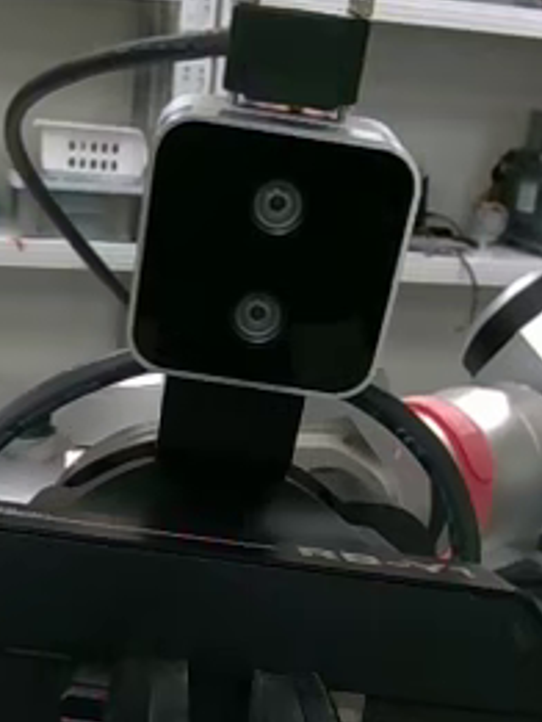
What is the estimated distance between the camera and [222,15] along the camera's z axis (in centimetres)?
258.3

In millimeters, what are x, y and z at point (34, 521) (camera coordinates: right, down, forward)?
(-36, 24, 160)

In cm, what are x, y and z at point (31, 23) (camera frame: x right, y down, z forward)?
(-61.1, -84.1, 288.6)

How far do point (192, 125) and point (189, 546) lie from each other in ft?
0.209

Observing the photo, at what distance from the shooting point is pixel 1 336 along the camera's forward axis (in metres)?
3.035

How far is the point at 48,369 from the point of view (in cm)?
310.8

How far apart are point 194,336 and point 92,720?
65mm

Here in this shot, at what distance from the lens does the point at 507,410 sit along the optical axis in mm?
424

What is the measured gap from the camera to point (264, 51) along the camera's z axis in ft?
0.590

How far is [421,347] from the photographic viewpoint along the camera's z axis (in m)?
3.403

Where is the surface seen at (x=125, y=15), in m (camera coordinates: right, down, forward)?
(-0.379, -0.872, 2.945)

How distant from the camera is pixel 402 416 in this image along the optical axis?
0.213 m

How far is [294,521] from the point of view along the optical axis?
192mm

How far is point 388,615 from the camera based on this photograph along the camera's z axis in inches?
6.24

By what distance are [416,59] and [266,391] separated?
10.380ft
